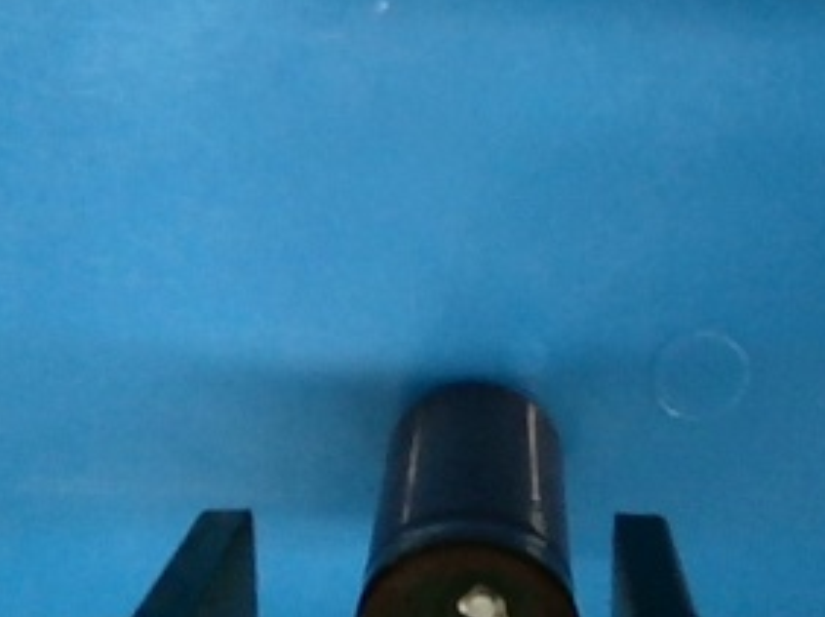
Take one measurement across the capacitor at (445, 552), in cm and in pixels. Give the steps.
Real size ~ 2.8 cm
Edge pixels: (370, 552), (569, 552)
Apparent size = 569 - 370 = 199 px
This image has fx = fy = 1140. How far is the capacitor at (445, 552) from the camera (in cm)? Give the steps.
Distance from the camera = focal length * real size / apparent size = 1140 * 2.8 / 199 = 16.0 cm
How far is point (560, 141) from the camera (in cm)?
17.9
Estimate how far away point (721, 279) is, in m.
0.186
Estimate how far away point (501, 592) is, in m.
0.150
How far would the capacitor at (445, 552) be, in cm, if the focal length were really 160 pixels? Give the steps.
Distance from the camera = focal length * real size / apparent size = 160 * 2.8 / 199 = 2.3 cm
